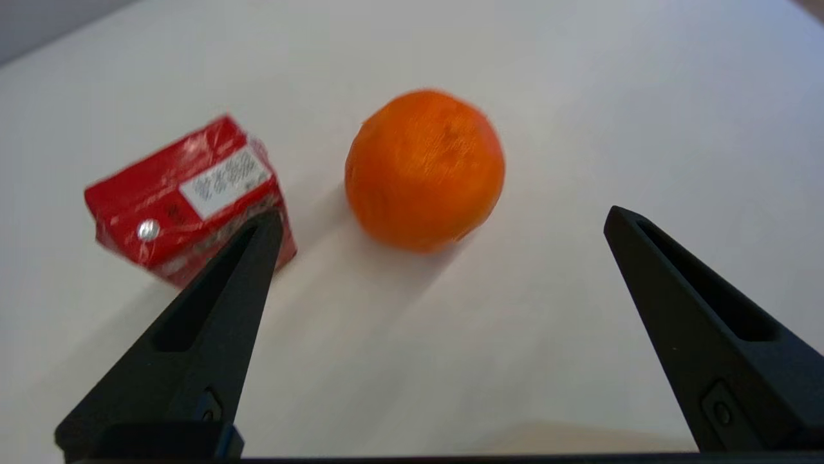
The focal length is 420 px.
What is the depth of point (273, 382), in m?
0.199
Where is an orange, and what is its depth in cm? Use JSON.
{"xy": [425, 169], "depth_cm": 17.0}
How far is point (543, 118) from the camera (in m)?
0.279
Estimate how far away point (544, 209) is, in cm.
25.7
